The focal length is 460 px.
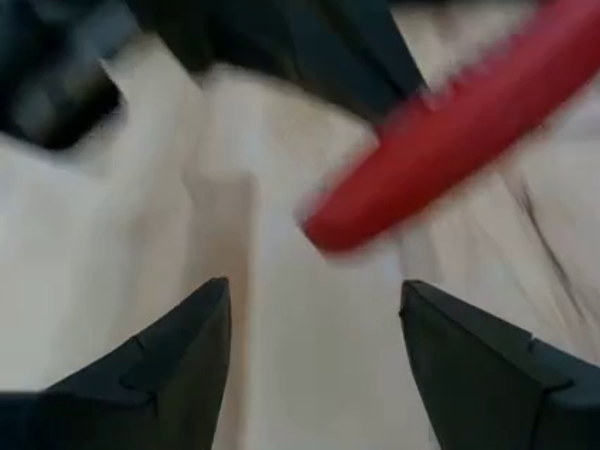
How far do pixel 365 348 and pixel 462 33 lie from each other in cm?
26.3

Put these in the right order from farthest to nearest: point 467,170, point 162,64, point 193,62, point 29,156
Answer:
1. point 162,64
2. point 29,156
3. point 193,62
4. point 467,170

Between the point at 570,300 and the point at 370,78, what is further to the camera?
the point at 570,300

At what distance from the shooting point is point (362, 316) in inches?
7.78

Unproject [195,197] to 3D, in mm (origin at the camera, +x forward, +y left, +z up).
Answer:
(247, 57, 15)

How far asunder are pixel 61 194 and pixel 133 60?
0.143m

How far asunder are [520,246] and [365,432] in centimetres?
11.4

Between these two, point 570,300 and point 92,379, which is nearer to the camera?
point 92,379

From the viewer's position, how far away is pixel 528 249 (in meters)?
0.216

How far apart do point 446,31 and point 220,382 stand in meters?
0.333

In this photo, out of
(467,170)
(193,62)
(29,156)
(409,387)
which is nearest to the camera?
(467,170)

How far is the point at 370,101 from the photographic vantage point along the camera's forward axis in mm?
119

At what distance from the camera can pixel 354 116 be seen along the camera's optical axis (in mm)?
131

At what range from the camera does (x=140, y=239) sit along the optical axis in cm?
23.0

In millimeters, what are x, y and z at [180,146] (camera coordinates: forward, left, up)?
(275, 73, 48)

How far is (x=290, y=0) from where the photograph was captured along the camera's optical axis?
0.384 feet

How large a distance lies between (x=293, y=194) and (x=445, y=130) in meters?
0.162

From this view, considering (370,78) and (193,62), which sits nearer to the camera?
(370,78)

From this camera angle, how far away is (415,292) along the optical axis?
0.098 m

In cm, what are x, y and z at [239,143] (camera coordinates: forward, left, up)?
(27.4, 3.7, 4.9)

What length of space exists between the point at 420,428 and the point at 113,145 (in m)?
0.231

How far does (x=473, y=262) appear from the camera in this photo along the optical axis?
21.3cm

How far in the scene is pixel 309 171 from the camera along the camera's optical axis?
0.256 m
